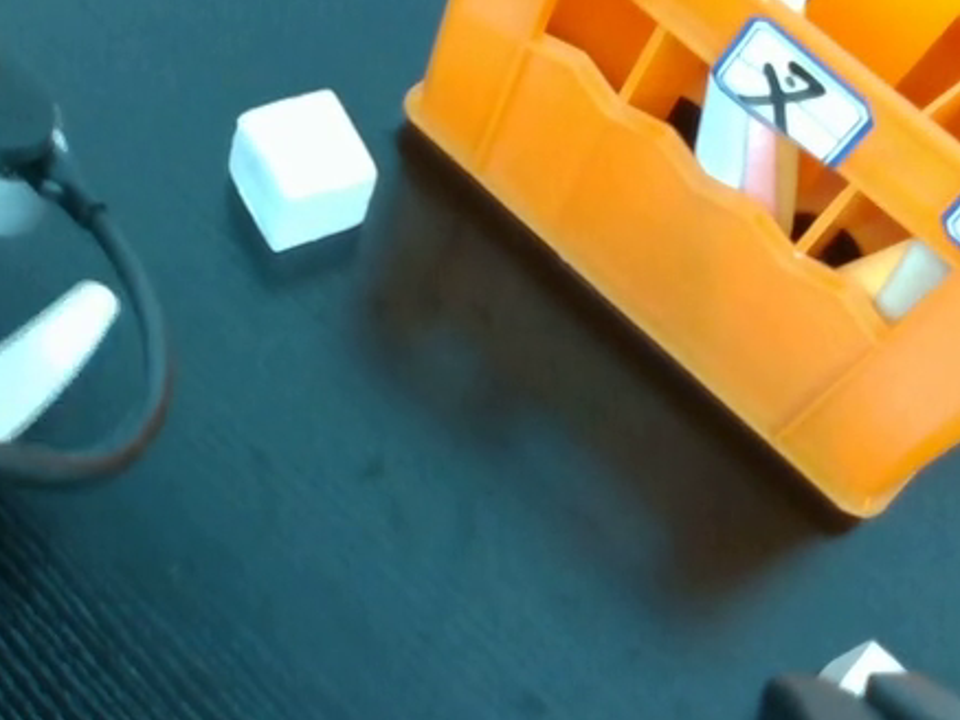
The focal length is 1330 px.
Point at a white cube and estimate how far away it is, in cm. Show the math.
Location: (302, 167)
Edge pixels: (273, 104), (330, 237)
Span in pixels = sqrt((330 - 273)**2 + (237 - 104)**2) = 145 px
Physical span ~ 4.5 cm
Distance = focal length * physical span / span in pixels = 1330 * 4.5 / 145 = 41.3 cm
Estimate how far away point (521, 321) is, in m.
0.425
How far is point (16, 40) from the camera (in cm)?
43.8
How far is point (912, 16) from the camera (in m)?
0.373
